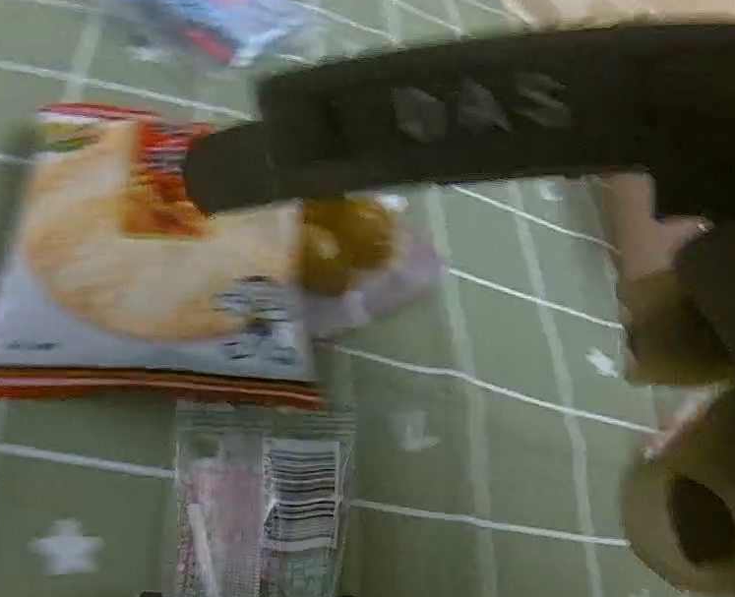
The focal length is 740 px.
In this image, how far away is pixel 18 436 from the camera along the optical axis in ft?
0.540

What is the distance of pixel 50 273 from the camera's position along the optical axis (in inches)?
7.28

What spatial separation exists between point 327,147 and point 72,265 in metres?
0.115

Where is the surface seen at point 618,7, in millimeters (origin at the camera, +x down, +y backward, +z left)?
(-287, -647, -248)

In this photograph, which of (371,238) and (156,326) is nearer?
(156,326)

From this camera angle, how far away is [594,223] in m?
0.358

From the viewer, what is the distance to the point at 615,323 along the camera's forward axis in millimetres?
319

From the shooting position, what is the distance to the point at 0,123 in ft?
0.725

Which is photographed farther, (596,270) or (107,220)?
(596,270)

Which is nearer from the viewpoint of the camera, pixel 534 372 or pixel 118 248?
pixel 118 248

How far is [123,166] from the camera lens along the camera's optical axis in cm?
20.9

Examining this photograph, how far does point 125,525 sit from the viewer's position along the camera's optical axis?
6.50 inches

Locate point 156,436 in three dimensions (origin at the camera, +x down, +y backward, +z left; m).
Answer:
(0.035, -0.183, 0.054)

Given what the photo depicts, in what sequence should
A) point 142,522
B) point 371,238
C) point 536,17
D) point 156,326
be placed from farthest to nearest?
point 536,17 > point 371,238 > point 156,326 > point 142,522

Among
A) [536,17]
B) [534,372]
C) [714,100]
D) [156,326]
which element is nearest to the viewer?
[714,100]

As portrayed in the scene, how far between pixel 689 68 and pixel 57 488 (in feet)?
0.520

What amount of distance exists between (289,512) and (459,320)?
12.7 cm

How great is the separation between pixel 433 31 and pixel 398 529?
294 mm

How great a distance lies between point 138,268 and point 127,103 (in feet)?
0.289

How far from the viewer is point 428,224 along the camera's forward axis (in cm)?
28.9

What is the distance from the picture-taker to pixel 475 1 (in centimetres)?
46.0

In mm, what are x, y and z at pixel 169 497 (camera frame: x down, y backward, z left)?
(49, -175, 49)
